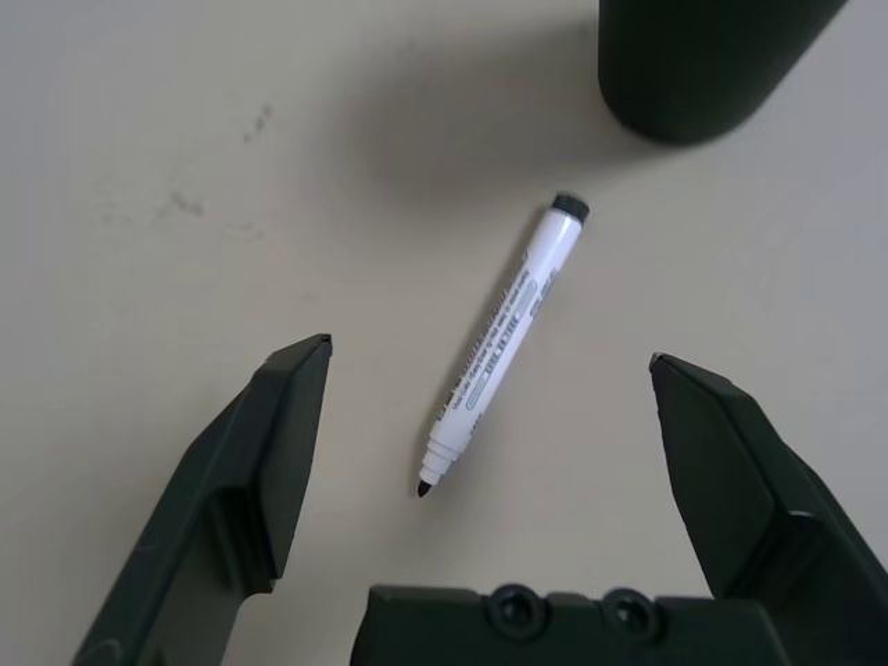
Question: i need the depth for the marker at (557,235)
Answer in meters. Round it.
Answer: Roughly 0.19 m.

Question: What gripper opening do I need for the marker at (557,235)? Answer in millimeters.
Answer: Around 13 mm across.

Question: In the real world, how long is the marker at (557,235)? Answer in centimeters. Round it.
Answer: Best guess, 12 cm.

